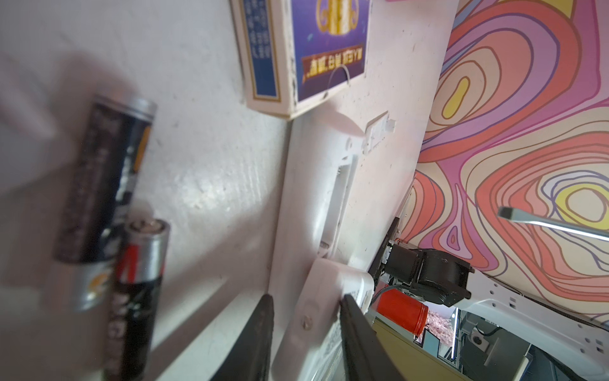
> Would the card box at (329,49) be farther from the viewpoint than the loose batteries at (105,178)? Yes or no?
Yes
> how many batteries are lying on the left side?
there are two batteries on the left.
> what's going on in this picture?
dark gripper fingers are at a white plastic object on a pale surface, with batteries and a small purple and yellow box nearby.
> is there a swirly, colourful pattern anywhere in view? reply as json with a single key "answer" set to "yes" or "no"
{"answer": "yes"}
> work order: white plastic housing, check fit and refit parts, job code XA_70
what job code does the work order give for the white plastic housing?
the job code is XA_70.
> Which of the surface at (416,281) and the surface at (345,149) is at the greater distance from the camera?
The surface at (416,281)
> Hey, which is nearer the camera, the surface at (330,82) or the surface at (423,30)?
The surface at (330,82)
